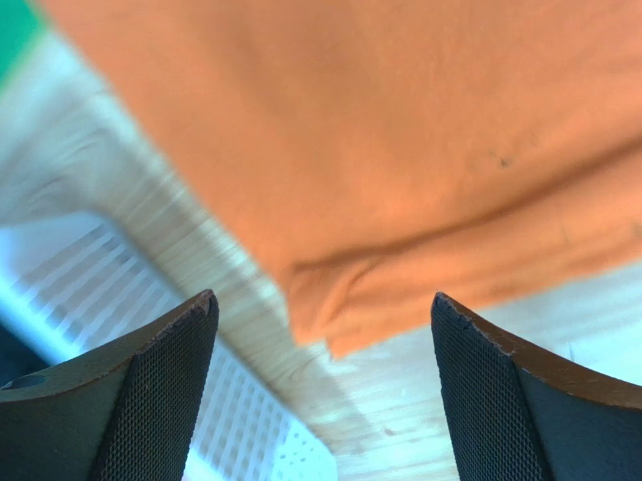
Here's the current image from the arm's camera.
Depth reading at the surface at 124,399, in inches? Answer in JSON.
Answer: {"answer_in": 3.1}
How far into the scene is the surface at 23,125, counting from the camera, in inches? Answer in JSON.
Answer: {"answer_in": 10.5}
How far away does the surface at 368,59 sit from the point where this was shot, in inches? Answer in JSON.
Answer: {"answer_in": 7.9}
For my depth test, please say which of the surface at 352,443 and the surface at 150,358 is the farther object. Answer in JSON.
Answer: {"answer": "surface at 352,443"}
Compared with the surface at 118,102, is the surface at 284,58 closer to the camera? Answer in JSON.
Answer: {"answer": true}
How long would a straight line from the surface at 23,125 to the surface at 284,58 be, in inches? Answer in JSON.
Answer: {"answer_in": 7.0}
